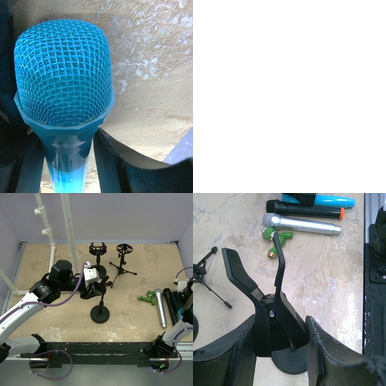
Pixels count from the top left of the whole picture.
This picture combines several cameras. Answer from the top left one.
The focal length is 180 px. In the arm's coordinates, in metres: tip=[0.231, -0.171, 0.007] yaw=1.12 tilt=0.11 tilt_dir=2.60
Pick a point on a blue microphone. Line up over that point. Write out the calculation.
Blue microphone: pixel (63, 72)
Where the gripper would land: (68, 129)
Offset right in the image: about -0.002 m
Offset up in the image: about 0.079 m
Image right, in the arm's axes = (cos(yaw), sin(yaw)) = (cos(1.12), sin(1.12)) = (0.436, 0.900)
Image up, in the arm's axes = (-sin(yaw), cos(yaw)) = (-0.900, 0.436)
Move = offset right * image right + offset up * image up = -0.002 * (0.436, 0.900) + 0.079 * (-0.900, 0.436) = (-0.072, 0.033) m
Goal = tip + move = (0.231, -0.171) + (-0.072, 0.033) = (0.159, -0.138) m
Length of the move = sqrt((-0.072)^2 + 0.033^2) = 0.079 m
Lined up before the move (within 0.02 m)? 0.079 >= 0.02, so no
